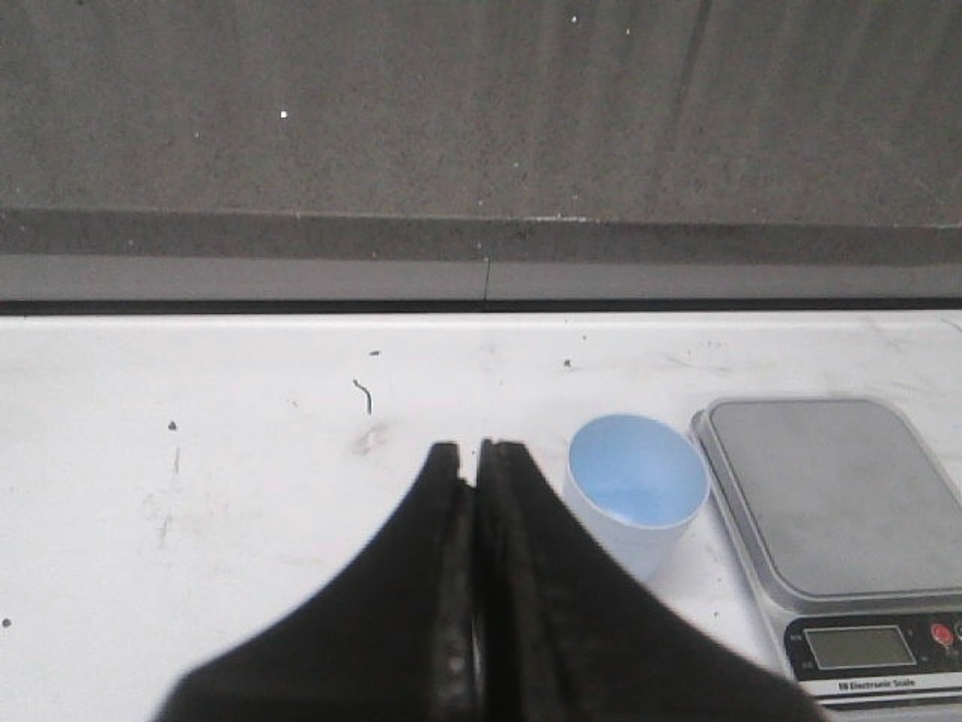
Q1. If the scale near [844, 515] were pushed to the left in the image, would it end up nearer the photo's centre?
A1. yes

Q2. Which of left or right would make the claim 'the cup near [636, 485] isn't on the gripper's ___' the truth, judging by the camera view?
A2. left

